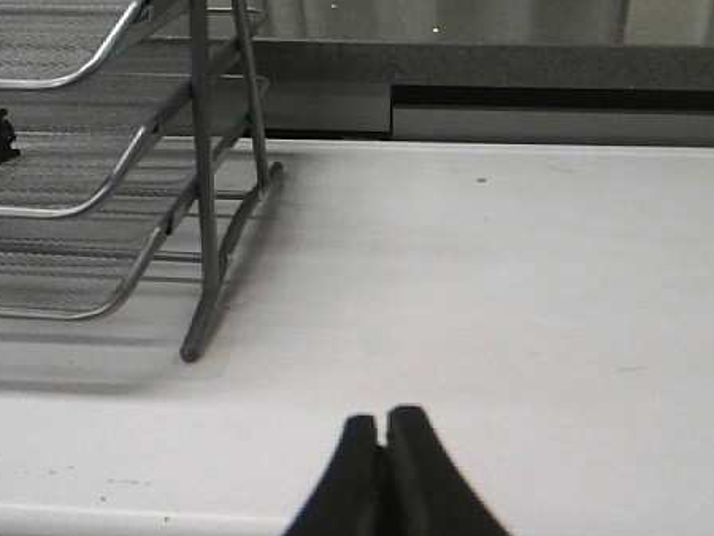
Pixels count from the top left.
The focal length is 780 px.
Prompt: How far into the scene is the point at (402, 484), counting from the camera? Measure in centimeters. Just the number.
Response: 9.0

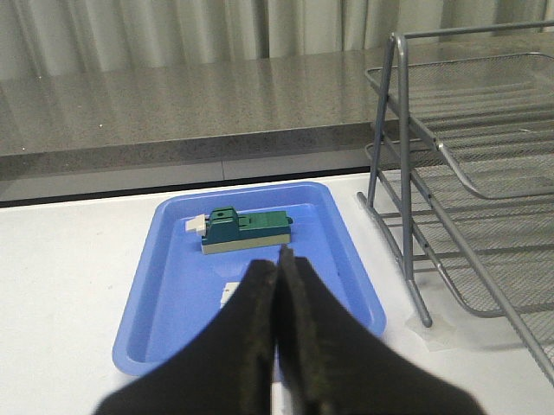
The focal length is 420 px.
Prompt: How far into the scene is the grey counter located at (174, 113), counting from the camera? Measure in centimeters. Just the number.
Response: 82.7

